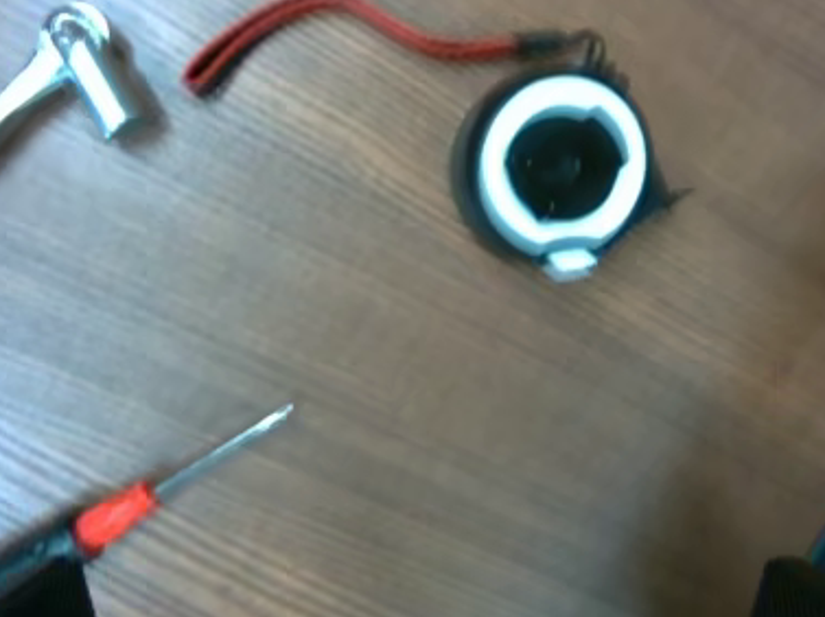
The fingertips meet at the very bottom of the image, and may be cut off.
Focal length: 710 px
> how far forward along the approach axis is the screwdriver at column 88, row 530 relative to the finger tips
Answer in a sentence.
Along the tool axis, the screwdriver at column 88, row 530 sits beyond the tool tip by 0.093 m.
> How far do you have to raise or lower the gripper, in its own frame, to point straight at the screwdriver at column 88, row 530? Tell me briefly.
Move the gripper 0.072 m down.
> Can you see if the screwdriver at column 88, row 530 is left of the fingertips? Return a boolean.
True
